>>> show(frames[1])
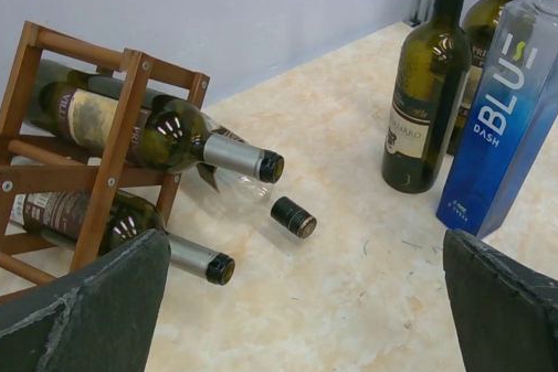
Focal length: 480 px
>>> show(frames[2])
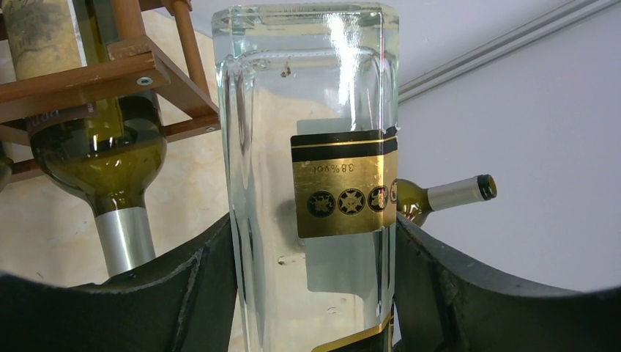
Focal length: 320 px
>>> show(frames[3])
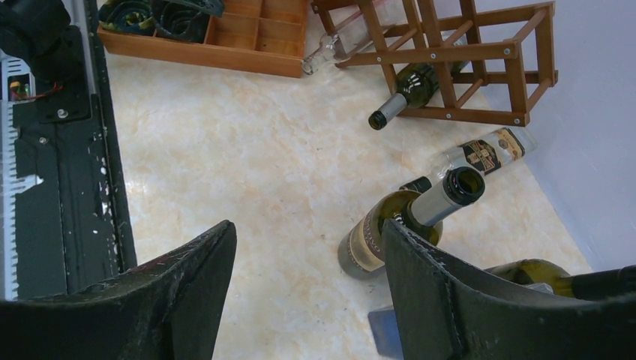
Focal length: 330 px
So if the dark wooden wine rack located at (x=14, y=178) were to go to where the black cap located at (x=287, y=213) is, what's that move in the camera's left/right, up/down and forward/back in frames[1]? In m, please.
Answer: Right by 0.179 meters / down by 0.038 meters / forward by 0.210 meters.
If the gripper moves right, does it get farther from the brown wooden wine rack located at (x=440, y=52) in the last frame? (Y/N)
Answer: N.
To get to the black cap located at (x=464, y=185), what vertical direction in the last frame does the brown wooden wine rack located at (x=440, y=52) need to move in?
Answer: Down.
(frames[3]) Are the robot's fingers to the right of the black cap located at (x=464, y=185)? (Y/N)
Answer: N.
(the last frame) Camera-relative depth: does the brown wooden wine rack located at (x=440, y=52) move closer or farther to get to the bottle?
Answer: Closer.
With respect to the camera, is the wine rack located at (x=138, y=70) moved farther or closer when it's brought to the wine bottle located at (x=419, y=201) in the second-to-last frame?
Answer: Farther.
